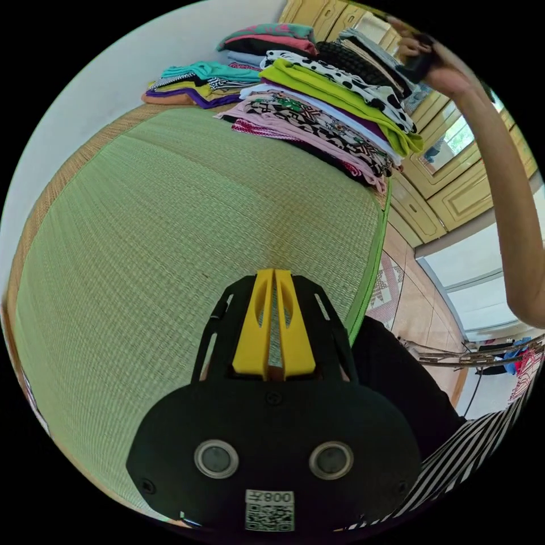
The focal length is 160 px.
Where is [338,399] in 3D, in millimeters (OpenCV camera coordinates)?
(24, 44, 45)

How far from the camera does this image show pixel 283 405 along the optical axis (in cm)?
4.5

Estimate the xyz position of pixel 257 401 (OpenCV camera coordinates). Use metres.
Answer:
(-0.006, 0.044, 0.046)

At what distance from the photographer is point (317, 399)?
0.151 ft

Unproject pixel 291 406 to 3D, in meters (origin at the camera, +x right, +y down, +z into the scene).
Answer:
(0.006, 0.045, 0.045)

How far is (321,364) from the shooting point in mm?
62

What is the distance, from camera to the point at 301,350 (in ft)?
0.23

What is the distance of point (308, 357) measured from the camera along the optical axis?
65 mm

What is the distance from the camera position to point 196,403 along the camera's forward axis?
4.3 centimetres

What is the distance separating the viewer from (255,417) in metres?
0.04

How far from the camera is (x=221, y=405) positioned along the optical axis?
0.04 metres

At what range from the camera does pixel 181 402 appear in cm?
4.3
